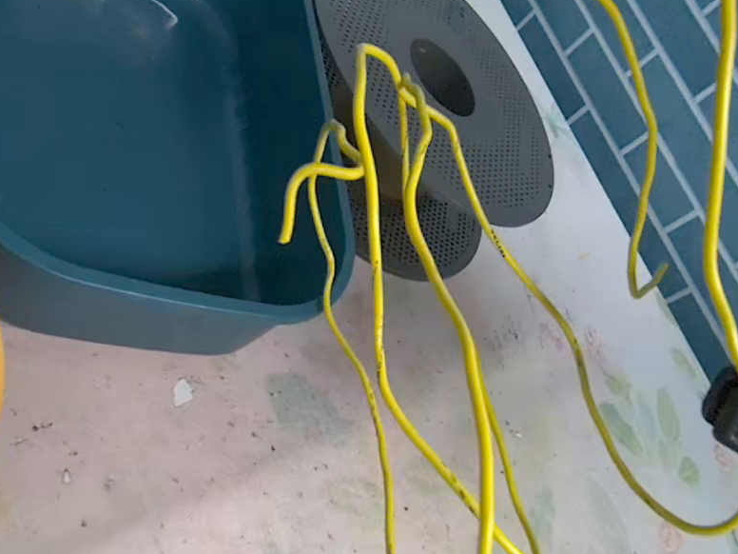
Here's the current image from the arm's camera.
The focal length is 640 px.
Does the point at <637, 526> fall at a range of less than 70 centimeters from the camera? Answer yes or no. yes
Need depth of the point at <30, 354> from the camera. Tell me briefly. About 23.4 centimeters.
Estimate the true distance between the point at <95, 41> and the point at <129, 388>. Tell me briefly. Approximately 17.5 centimeters.
Guess how far the point at <129, 388> is from the lens. Answer in a sentence. It's about 25.4 centimeters away.
Guess how far the point at <95, 41> is from the lens. Tell me briefly. 32.4 centimeters from the camera.
How far is it from the point at <429, 13> over to the point at <320, 113>? Tell me briefly. ~16.3 centimeters
What depth would a depth sensor at the camera report for the point at <267, 175>? Tell me briefly. Somewhere near 33.5 centimeters.
What's the depth of the point at <320, 113> in this frame? Answer in a sentence. That's 31.4 centimeters.
